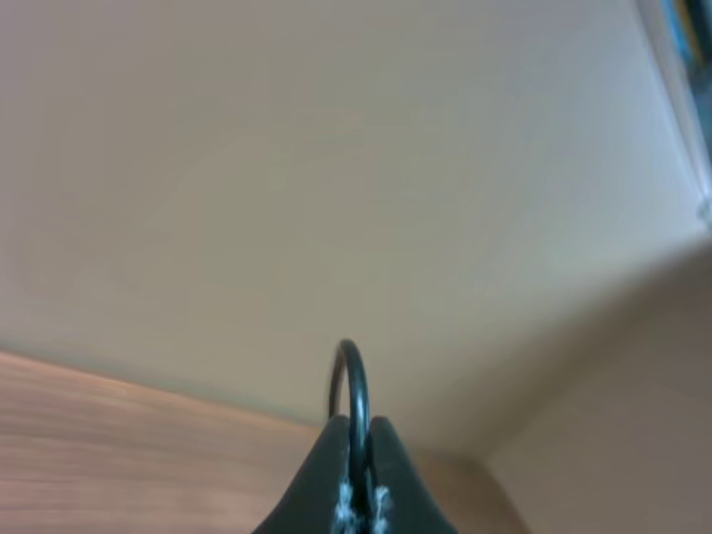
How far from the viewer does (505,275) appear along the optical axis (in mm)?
769

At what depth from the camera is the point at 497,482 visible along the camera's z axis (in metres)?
1.09

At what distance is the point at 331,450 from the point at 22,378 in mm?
538

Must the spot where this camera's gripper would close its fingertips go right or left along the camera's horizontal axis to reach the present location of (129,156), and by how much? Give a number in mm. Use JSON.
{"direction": "left", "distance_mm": 211}

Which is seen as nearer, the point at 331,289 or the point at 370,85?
the point at 370,85

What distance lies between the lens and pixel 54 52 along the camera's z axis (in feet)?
1.25

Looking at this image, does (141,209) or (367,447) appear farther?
(141,209)

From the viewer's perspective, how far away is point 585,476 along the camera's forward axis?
101.4cm

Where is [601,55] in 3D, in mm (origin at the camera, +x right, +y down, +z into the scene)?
(311, -268, 599)

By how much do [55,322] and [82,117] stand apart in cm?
22.9

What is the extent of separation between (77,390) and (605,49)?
2.436ft

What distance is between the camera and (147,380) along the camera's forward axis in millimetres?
604

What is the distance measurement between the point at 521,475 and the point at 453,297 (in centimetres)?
60.8

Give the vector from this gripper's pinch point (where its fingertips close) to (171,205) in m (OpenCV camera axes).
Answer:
(-0.188, -0.097, 0.397)

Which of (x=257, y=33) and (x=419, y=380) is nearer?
(x=257, y=33)

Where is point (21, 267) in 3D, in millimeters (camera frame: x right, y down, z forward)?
(-324, 1, 468)

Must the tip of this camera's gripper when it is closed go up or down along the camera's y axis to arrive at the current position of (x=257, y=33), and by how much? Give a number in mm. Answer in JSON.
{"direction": "up", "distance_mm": 243}

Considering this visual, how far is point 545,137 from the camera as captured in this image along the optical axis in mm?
637

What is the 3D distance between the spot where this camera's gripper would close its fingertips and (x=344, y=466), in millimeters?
23

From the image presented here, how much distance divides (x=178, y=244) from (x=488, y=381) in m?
0.66

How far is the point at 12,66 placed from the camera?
0.38 m

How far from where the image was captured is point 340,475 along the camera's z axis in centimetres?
6.9

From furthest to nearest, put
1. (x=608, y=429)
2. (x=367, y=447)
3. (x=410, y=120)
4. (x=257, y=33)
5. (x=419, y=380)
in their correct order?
(x=608, y=429) → (x=419, y=380) → (x=410, y=120) → (x=257, y=33) → (x=367, y=447)

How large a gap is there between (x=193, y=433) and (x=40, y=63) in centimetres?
42.4

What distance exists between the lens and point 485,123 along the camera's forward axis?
586 millimetres

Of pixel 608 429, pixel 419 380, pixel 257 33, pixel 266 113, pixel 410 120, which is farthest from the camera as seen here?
pixel 608 429

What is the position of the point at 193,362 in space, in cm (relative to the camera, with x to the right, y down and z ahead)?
(-21.0, 12.4, 62.4)
